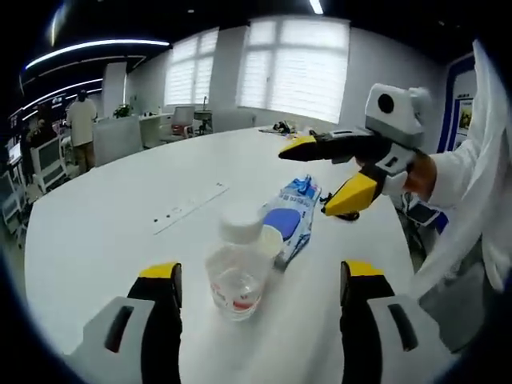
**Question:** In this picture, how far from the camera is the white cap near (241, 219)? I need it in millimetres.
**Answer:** about 111 mm

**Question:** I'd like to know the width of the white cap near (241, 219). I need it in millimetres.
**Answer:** about 29 mm

